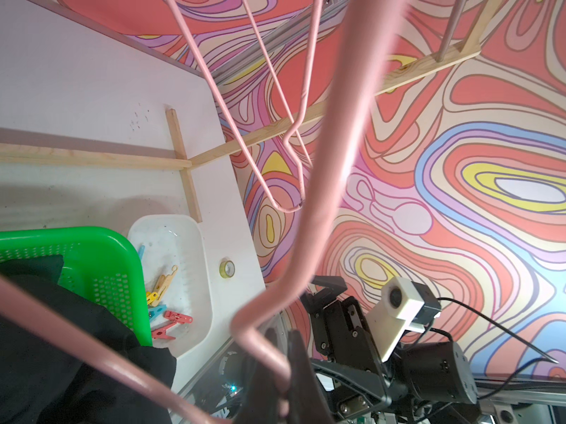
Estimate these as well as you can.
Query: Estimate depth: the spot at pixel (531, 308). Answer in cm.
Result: ~57.3 cm
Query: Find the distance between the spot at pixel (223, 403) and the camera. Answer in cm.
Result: ~54.8 cm
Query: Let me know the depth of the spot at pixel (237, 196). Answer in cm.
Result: ~78.0 cm
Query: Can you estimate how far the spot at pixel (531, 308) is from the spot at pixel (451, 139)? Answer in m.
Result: ~0.418 m
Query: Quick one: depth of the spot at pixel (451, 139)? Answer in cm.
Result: ~58.1 cm
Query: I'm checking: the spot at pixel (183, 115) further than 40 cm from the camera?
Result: yes
